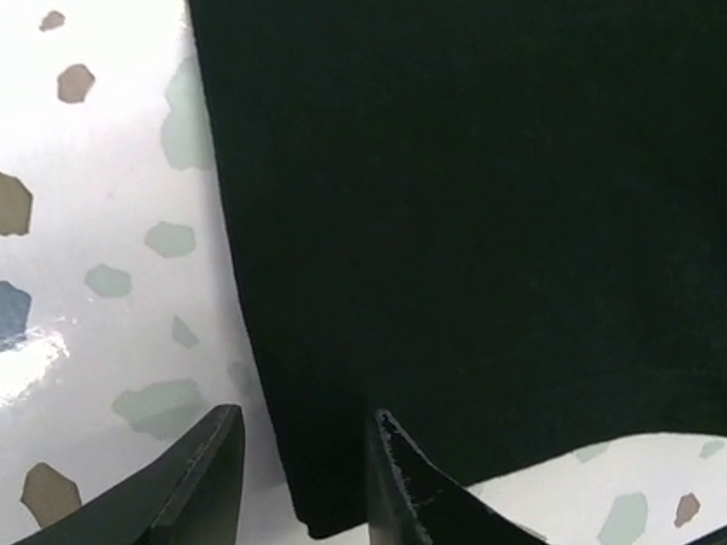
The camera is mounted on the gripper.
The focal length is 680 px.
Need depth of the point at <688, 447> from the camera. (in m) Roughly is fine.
0.20 m

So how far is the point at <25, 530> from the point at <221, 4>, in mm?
125 mm

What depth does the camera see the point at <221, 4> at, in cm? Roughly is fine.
14 cm

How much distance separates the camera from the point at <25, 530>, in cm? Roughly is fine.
15 cm

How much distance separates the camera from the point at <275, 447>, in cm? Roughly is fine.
16 cm

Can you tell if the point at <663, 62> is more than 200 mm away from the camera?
no

